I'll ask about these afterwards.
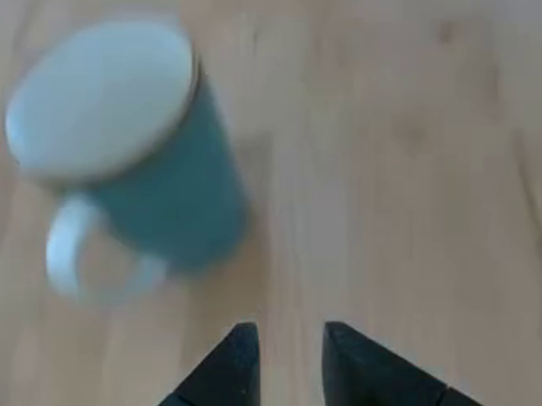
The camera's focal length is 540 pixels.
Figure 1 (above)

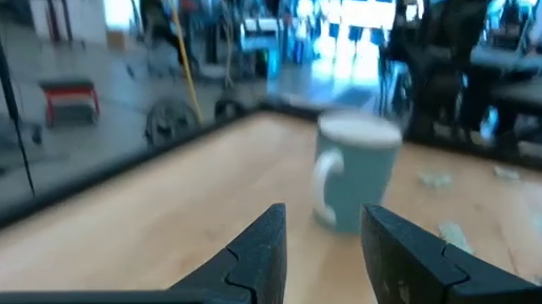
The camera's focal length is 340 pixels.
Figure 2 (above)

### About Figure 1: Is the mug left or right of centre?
Left.

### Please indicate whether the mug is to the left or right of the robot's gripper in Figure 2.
Right.

